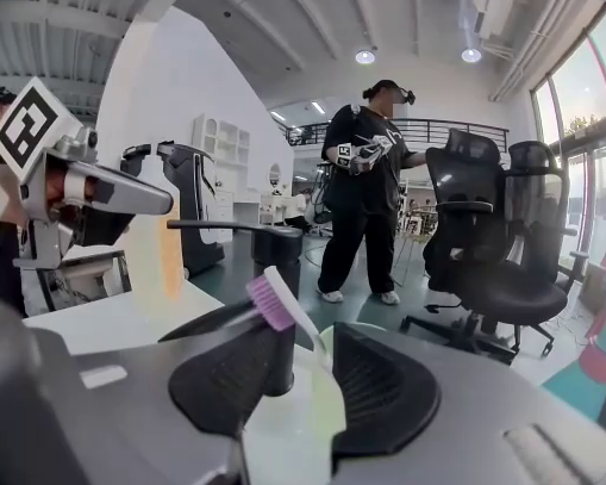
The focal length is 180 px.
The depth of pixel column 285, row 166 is 427.2 cm.
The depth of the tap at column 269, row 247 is 13.3 cm.
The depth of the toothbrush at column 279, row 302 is 8.2 cm.
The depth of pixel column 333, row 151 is 88.0 cm.
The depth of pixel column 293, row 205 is 355.5 cm.
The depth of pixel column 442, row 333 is 72.9 cm.
